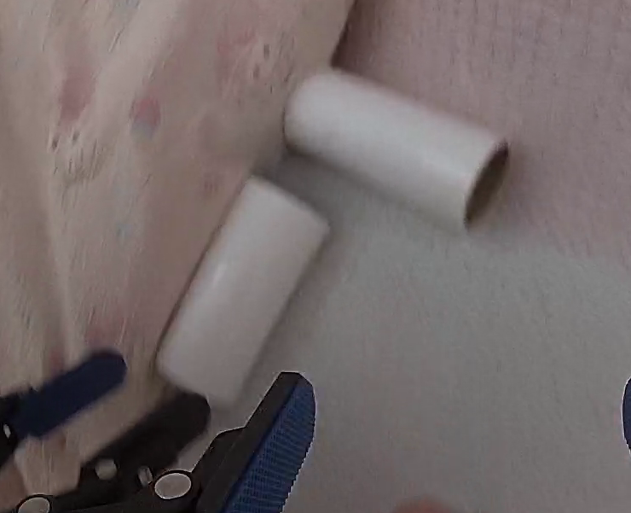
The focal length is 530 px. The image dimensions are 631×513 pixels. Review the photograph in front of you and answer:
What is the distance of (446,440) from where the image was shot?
0.210 meters

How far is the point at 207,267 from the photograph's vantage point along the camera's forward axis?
22.6 cm

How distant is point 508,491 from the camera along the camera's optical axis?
0.194 m

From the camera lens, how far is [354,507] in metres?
0.220

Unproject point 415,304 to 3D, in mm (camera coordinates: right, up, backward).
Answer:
(44, -21, -231)

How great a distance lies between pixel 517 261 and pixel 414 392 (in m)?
0.073

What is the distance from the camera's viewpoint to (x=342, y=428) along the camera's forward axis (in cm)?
23.1

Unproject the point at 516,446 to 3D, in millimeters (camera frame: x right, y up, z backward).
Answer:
(80, -81, -197)

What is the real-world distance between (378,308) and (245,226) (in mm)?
70

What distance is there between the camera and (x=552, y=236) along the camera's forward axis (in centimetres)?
21.2

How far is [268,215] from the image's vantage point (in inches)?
8.85

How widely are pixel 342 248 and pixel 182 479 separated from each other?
7.00 inches

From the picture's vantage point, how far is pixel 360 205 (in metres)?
0.254

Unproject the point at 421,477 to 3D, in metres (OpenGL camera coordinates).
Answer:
(0.042, -0.097, -0.211)

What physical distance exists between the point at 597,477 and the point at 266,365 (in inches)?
6.29

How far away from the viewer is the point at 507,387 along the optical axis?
0.204m

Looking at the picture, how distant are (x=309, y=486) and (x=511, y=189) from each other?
0.168m

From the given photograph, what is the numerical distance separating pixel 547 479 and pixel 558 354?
0.178 feet
